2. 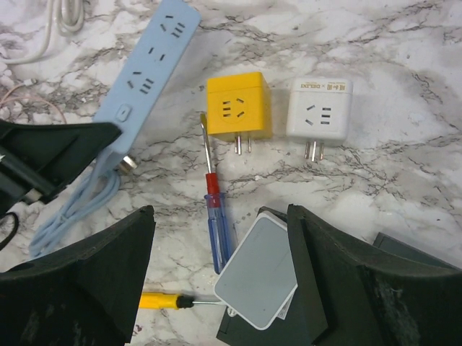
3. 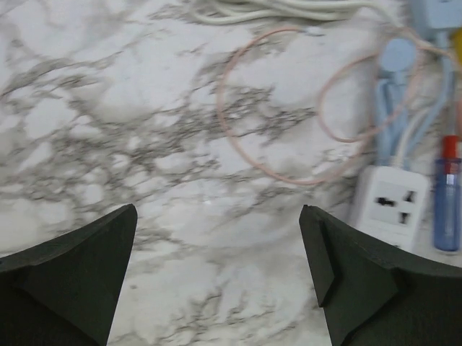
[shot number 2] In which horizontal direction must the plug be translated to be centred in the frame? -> left
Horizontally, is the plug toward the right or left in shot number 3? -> right
